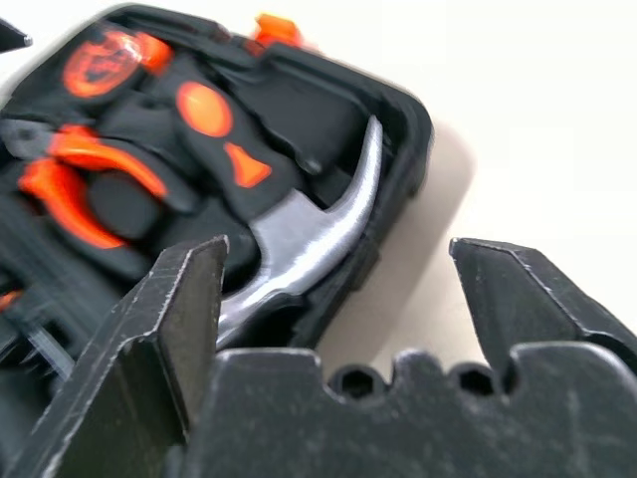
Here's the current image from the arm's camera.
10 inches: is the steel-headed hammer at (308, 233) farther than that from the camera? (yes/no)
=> no
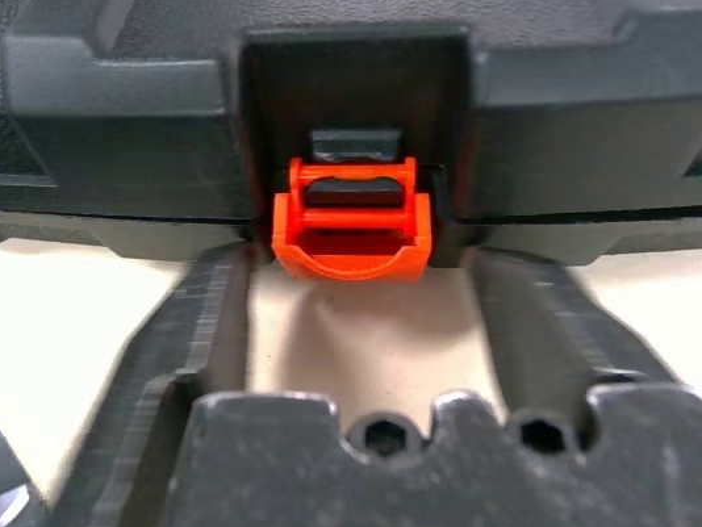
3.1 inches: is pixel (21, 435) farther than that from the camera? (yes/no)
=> yes
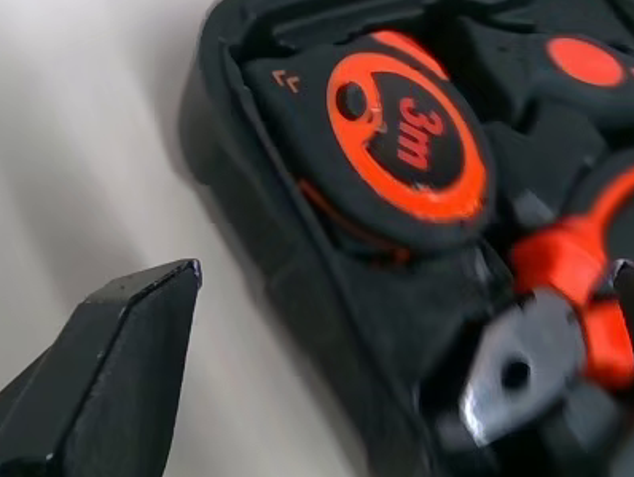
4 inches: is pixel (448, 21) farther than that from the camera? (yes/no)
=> yes
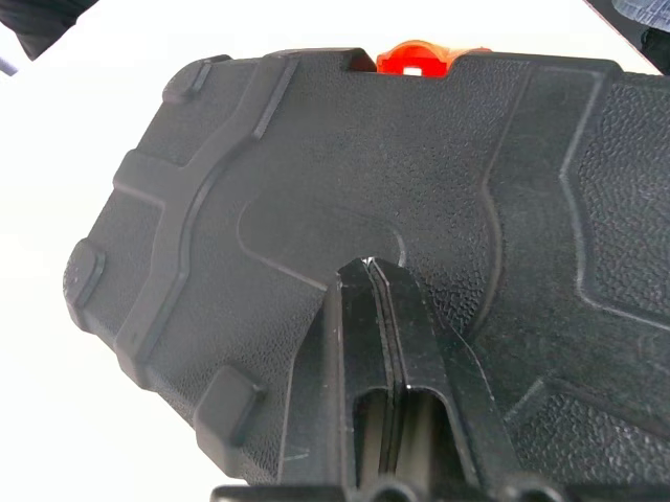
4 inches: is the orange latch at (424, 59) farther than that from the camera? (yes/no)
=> yes
